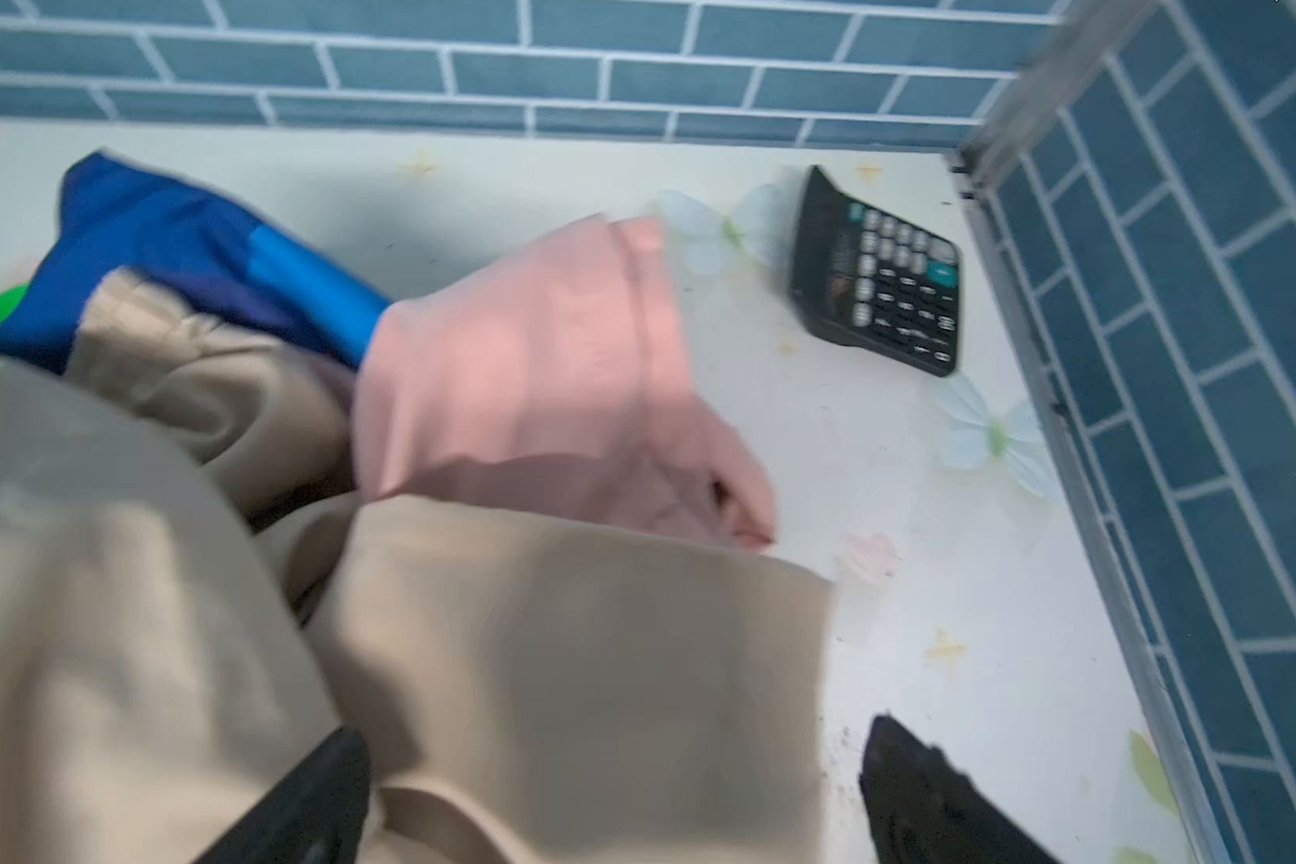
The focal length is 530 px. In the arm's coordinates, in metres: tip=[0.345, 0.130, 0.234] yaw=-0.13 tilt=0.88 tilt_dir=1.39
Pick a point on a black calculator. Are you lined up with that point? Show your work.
Black calculator: pixel (873, 285)
Spot straight below the gripper: (579, 708)
Gap right in the picture: about 0.214 m
Gap up in the picture: about 0.264 m
Picture right, in the arm's axes = (cos(yaw), sin(yaw)) = (cos(-0.13), sin(-0.13)) = (0.992, -0.130)
Picture up, in the arm's axes = (-sin(yaw), cos(yaw)) = (0.130, 0.992)
Move = gap right * picture right + gap up * picture up = 0.214 * (0.992, -0.130) + 0.264 * (0.130, 0.992) = (0.247, 0.234) m
New position = tip + move = (0.345, 0.130) + (0.247, 0.234) = (0.592, 0.364) m
Distance to move = sqrt(0.247^2 + 0.234^2) = 0.340 m
Lined up (within 0.02 m)? 0.340 >= 0.02, so no
